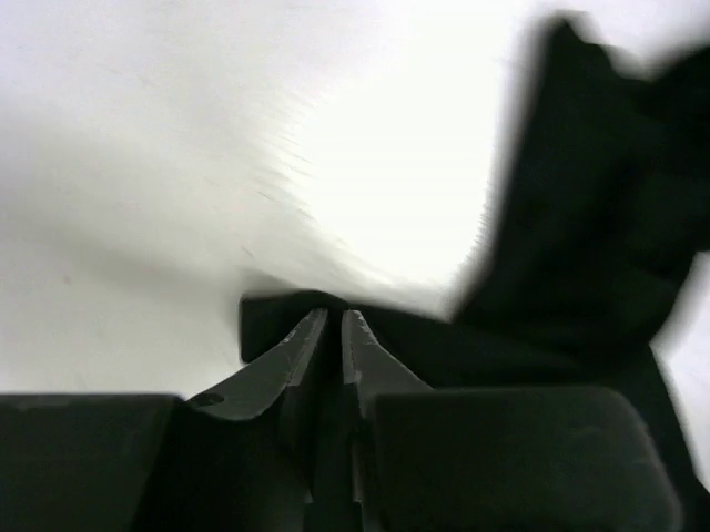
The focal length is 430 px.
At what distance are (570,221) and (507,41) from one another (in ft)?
0.286

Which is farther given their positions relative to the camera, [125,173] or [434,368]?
[434,368]

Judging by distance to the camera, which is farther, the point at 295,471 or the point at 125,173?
the point at 125,173

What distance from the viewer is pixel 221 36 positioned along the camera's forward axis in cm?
15.8

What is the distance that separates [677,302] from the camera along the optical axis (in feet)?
0.780

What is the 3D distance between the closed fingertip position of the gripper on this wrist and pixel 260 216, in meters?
0.056

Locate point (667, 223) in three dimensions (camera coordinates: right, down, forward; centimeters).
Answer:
(16.3, -2.5, 21.8)

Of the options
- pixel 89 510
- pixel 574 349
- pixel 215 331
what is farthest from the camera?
pixel 574 349

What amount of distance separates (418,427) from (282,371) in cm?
6.2

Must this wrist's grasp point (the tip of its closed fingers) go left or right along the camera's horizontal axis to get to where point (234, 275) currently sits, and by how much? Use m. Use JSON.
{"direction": "left", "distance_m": 0.041}

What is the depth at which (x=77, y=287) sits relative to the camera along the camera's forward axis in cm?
16.2

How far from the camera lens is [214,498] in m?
0.048

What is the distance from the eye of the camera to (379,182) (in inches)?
7.31

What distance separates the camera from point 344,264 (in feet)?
0.620

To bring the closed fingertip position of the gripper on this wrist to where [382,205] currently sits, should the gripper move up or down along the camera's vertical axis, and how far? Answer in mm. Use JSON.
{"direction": "up", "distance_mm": 46}

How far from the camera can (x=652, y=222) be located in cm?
21.5

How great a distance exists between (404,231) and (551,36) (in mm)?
111

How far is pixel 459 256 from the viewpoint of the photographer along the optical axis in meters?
0.203

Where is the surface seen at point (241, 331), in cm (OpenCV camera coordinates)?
(-4.3, 2.5, 17.8)

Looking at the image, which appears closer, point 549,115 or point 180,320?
point 180,320

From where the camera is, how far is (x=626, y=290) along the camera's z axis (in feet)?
0.698

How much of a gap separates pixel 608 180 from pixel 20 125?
246 mm

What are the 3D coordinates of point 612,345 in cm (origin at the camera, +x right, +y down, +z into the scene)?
(13.4, 3.7, 21.6)

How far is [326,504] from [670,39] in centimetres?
27.5

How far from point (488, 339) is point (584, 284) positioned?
5.7 cm

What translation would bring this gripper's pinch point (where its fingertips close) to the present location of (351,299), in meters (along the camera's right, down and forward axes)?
(0.007, -0.004, 0.044)

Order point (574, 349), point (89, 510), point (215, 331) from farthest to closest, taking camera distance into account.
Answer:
point (574, 349) → point (215, 331) → point (89, 510)
